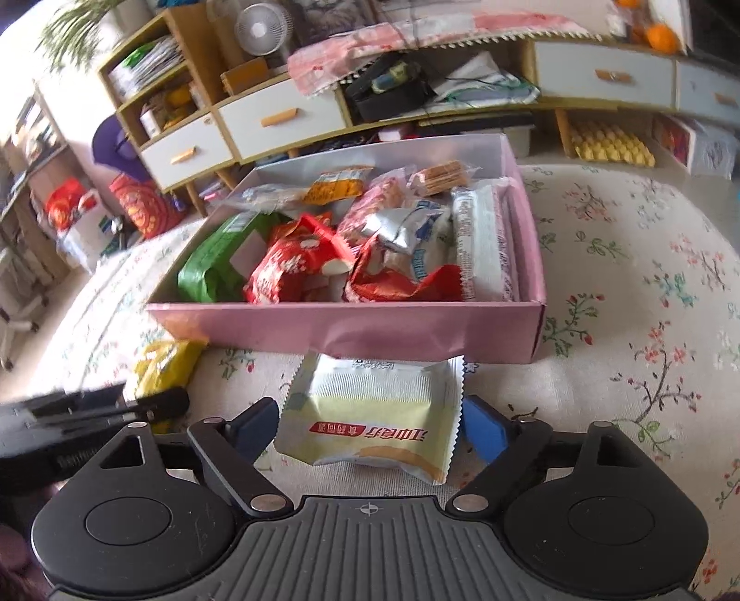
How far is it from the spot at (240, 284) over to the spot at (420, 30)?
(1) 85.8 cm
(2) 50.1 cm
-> 1
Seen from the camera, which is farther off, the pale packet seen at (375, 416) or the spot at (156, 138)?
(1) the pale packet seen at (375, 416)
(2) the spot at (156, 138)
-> 2
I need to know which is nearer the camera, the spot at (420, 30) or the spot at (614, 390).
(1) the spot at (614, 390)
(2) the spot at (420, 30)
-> 1
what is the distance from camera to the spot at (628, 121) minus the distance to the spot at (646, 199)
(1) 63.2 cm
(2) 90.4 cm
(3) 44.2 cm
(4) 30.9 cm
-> 1
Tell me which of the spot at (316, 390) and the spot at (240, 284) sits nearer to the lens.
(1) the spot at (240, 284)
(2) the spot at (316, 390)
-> 2
